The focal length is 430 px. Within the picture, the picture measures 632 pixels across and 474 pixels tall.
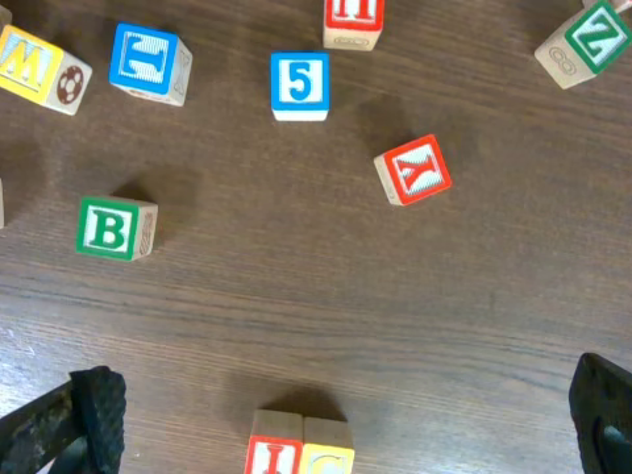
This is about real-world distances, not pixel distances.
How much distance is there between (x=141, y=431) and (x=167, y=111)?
0.645 feet

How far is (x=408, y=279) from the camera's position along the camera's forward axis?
0.867 feet

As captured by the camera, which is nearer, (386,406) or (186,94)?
(186,94)

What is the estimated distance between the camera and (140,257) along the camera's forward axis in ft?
0.852

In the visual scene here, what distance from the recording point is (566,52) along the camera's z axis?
228 mm

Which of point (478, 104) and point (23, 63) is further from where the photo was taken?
point (478, 104)

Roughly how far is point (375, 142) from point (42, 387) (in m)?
0.252

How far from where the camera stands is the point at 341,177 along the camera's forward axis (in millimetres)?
257

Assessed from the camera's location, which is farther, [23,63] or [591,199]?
[591,199]

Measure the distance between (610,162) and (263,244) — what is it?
22.3cm

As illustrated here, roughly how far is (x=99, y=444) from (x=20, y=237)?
0.218 metres

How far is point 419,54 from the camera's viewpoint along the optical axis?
0.251 metres

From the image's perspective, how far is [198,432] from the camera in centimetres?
27.1

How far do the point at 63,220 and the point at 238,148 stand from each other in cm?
11.1

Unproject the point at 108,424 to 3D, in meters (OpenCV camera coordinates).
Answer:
(-0.042, 0.038, 0.089)

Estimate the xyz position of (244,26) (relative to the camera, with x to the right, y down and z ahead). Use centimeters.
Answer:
(-4.1, -12.1, 24.8)

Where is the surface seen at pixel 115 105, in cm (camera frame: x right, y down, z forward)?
(-11.6, -7.6, 25.1)

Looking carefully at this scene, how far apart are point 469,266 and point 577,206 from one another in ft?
0.259

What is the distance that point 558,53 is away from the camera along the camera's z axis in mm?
234

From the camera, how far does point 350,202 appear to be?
0.259 metres

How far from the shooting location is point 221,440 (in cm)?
27.2
